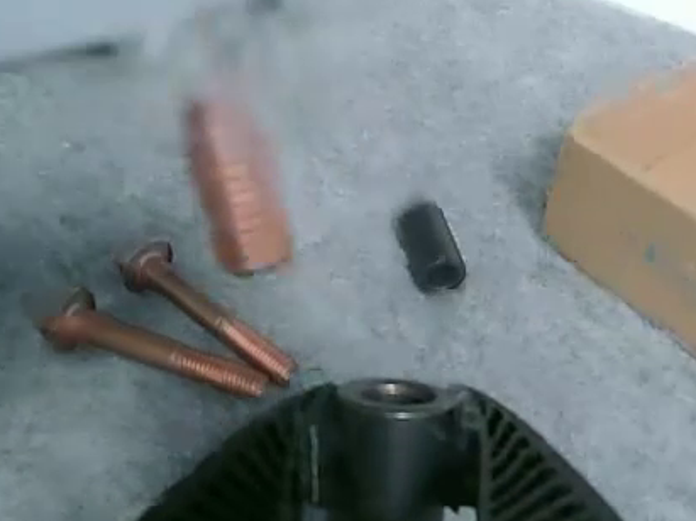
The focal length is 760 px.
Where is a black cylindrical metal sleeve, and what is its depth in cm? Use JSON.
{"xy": [436, 263], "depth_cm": 26.4}
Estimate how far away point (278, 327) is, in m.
0.255
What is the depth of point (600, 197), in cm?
26.3
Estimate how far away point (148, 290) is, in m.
0.261
